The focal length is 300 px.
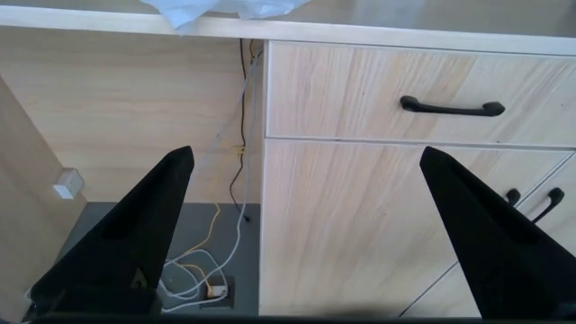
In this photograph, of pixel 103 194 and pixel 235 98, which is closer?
pixel 235 98

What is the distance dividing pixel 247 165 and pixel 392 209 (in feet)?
2.294

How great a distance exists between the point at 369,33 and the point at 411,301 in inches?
30.93

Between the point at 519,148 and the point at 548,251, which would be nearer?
the point at 548,251

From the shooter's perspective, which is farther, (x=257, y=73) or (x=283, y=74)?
(x=257, y=73)

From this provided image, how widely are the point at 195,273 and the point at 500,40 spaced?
3.550ft

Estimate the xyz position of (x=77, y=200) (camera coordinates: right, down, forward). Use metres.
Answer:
(-0.826, 0.123, 1.168)

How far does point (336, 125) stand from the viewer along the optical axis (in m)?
0.366

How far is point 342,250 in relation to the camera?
607 millimetres

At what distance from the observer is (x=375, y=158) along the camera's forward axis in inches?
16.21

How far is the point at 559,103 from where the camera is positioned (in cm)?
35.5

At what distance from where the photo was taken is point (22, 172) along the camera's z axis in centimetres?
91.8

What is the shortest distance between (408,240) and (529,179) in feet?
0.724

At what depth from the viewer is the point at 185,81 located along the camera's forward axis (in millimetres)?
871

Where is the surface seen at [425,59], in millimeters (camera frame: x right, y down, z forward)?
(135, -110, 307)

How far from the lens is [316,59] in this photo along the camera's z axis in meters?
0.302

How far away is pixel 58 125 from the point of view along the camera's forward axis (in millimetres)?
965

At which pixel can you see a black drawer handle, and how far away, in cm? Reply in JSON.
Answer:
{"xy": [453, 111], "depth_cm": 33.7}
